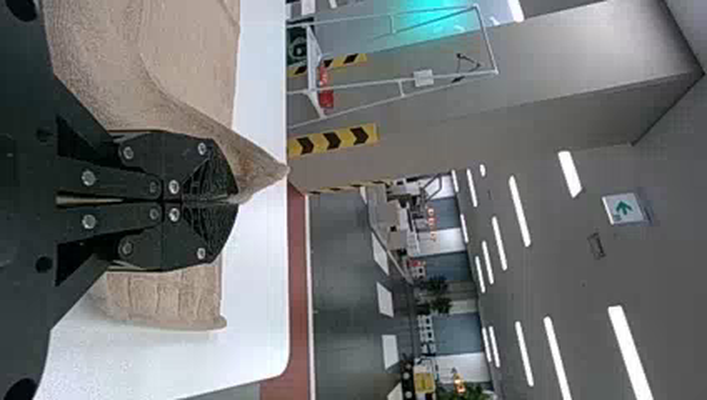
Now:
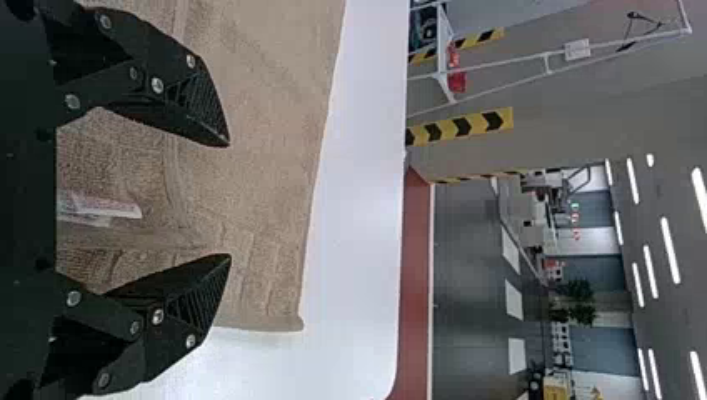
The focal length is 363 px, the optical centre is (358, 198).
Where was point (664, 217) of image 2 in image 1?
[494, 217]
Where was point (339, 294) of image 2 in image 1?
[240, 284]
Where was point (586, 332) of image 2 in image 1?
[444, 321]
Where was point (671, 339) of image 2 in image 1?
[503, 316]
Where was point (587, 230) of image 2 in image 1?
[441, 232]
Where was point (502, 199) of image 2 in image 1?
[371, 207]
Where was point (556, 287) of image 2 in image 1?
[419, 284]
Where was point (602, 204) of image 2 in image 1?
[451, 208]
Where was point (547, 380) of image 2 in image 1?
[416, 369]
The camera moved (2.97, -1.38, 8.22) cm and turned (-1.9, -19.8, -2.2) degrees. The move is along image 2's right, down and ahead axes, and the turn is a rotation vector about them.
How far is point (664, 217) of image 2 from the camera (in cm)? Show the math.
Match in image 1: (494, 217)
Lens distortion: small
Without the rotation = (494, 217) rotated by (1.9, 19.8, 2.2) degrees = (665, 217)
Parallax in x = 665 - 664 = 1 px, too small to triangulate
Depth ~ 691.8 cm
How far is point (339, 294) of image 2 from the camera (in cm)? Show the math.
Match in image 1: (240, 284)
Lens distortion: small
Without the rotation = (240, 284) rotated by (1.9, 19.8, 2.2) degrees = (367, 265)
Parallax in y = 265 - 294 = -29 px
Pixels from centre = 265 - 198 = 67 px
Depth = (focal length * move down - pixels from centre * move ahead) / parallax = (363 * (-1.38) - 67 * 8.22) / (-29) = (-500.94 - 550.74) / (-29) = -1051.68 / (-29) = 36.3 cm
